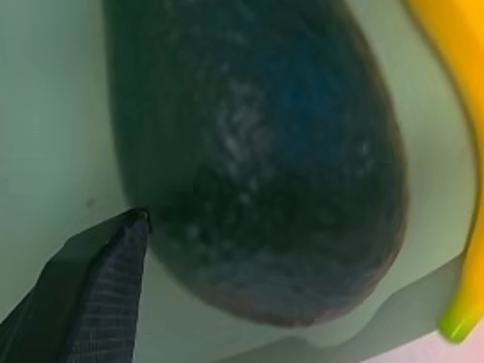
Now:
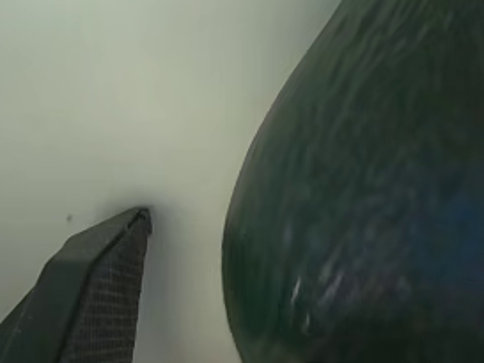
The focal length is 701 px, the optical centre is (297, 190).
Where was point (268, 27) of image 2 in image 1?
out of view
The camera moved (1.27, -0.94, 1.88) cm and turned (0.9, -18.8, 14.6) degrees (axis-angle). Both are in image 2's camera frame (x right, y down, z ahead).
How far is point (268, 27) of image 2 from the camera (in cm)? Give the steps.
Match in image 1: out of view, so can't triangulate
Estimated depth ≈ 12.8 cm
